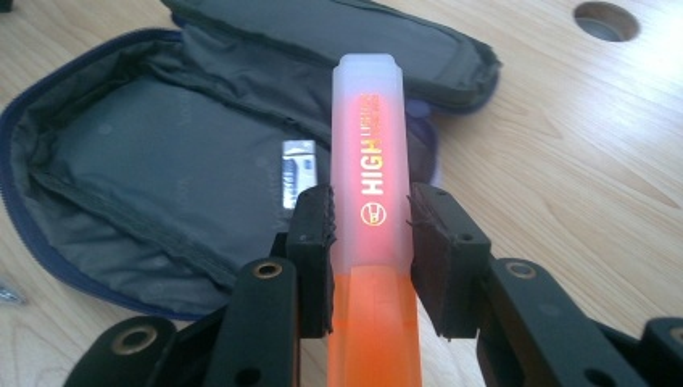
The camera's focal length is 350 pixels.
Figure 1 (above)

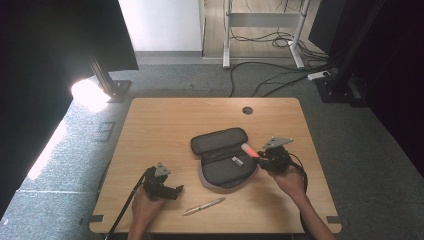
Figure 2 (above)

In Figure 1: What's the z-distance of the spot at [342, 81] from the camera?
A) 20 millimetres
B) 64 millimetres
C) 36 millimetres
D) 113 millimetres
D)
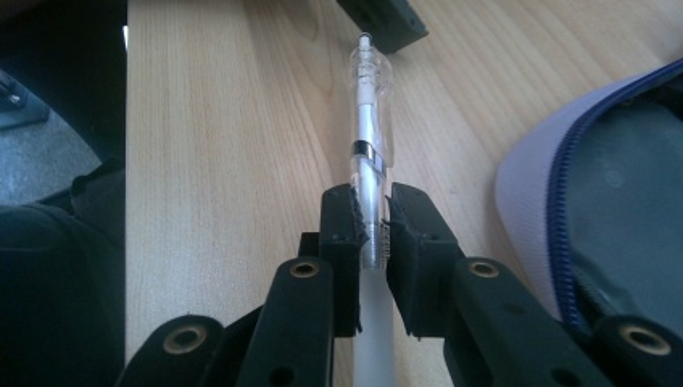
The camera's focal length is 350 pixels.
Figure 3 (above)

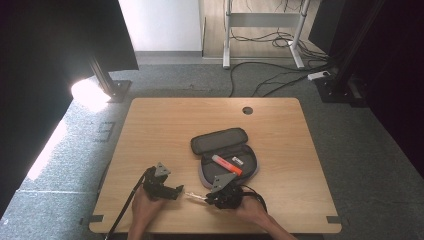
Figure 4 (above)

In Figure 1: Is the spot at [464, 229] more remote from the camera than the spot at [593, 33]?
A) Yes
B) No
B)
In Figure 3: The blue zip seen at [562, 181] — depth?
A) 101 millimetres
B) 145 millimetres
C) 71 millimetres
A)
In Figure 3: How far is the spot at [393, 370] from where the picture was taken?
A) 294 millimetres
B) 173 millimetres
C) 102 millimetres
C)
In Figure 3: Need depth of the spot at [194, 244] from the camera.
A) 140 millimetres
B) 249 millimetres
A)
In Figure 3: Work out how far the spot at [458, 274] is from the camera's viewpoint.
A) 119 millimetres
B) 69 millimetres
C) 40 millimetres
B)
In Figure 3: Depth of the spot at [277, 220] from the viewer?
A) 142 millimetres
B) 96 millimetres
A)
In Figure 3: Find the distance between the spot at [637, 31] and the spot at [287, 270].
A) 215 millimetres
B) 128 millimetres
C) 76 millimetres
A)
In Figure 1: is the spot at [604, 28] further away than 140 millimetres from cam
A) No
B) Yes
B)
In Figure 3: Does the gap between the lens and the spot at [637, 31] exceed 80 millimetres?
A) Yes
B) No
A)
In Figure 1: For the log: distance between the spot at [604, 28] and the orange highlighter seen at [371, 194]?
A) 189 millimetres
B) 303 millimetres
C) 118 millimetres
B)
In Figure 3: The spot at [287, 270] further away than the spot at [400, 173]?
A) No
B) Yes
A)
